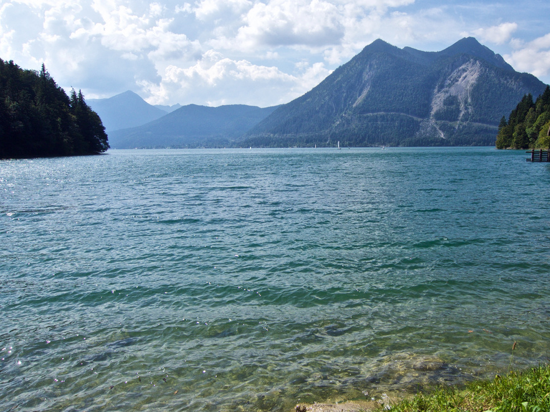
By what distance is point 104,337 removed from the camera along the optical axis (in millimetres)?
11635

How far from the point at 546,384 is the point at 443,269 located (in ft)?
32.6

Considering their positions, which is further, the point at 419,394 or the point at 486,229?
the point at 486,229

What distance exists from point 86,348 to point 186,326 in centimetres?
238

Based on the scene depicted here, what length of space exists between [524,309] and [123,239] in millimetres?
19421

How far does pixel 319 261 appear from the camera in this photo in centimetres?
1731

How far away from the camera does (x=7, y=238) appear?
24.7 meters

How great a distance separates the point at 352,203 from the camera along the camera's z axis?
33.7 metres

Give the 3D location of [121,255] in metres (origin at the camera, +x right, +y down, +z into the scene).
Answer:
(-6.77, 2.27, 20.04)

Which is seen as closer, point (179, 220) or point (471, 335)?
point (471, 335)

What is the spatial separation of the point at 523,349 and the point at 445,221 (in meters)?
16.5

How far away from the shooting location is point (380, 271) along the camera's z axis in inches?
618

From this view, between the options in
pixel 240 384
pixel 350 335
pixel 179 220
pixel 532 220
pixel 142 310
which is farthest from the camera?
pixel 179 220

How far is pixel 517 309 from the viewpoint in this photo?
36.5ft

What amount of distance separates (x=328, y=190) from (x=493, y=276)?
30343 mm

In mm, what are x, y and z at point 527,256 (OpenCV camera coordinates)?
(10734, 2135, 16211)

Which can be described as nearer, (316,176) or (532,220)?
(532,220)

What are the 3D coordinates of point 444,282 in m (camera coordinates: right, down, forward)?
(5.96, 2.71, 13.80)

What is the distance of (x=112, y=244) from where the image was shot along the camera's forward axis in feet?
73.5

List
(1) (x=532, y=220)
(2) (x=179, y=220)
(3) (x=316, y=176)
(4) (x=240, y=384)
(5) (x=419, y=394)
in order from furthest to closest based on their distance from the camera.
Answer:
1. (3) (x=316, y=176)
2. (2) (x=179, y=220)
3. (1) (x=532, y=220)
4. (4) (x=240, y=384)
5. (5) (x=419, y=394)

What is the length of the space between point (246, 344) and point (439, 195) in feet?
101

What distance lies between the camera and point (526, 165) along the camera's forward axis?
72.7 meters

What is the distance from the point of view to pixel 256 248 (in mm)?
20173
